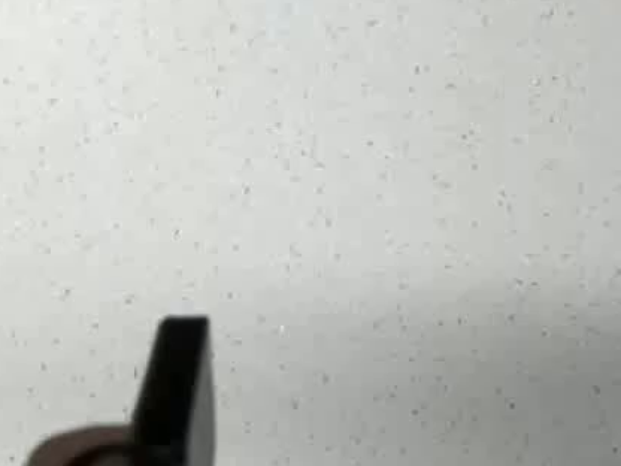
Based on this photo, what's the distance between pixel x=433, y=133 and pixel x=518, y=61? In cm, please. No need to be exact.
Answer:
Around 5 cm.
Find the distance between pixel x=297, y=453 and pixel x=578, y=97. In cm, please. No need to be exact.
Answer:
About 22 cm.
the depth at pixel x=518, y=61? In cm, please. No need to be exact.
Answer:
48 cm from the camera.
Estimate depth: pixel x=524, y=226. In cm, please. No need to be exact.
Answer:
I'd say 50 cm.
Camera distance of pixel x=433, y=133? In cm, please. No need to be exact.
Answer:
It's 49 cm away.
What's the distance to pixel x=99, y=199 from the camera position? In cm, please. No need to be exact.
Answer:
52 cm from the camera.
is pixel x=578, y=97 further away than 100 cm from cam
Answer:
no
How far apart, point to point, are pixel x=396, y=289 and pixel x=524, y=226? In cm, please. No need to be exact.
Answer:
roughly 7 cm
